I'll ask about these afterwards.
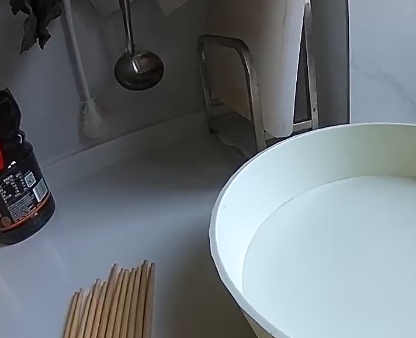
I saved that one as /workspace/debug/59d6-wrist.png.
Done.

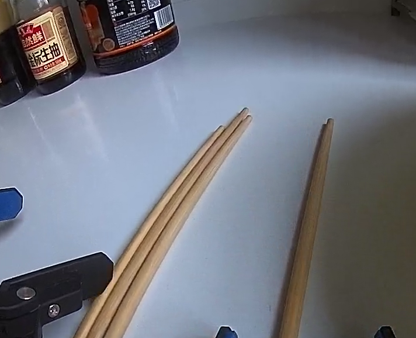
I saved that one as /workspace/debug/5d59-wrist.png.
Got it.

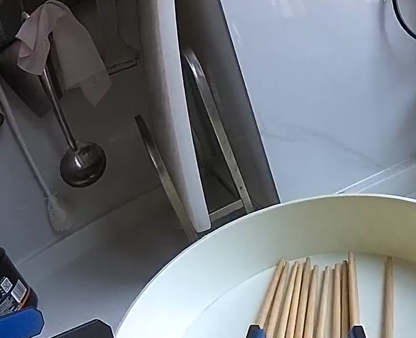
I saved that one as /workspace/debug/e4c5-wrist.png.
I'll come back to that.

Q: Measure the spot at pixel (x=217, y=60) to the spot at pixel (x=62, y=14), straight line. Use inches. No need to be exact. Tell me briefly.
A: Estimated: 9 inches.
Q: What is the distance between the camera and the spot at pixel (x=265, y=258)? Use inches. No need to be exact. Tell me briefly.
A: Its depth is about 13 inches.
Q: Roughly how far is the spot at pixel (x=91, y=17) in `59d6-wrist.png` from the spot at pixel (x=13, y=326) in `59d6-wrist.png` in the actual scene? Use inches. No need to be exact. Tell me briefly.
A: Looks like 17 inches.
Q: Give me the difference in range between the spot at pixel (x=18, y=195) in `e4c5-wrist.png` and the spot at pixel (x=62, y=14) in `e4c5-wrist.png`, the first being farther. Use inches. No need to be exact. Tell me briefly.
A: 5 inches, approximately.
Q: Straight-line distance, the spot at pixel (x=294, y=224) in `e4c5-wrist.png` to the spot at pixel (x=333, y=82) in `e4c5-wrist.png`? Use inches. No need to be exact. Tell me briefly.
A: Just about 6 inches.
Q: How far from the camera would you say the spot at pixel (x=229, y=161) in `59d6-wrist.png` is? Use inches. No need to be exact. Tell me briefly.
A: Estimated at 20 inches.
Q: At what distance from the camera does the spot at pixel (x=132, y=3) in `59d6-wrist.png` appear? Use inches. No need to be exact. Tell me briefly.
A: Looks like 20 inches.
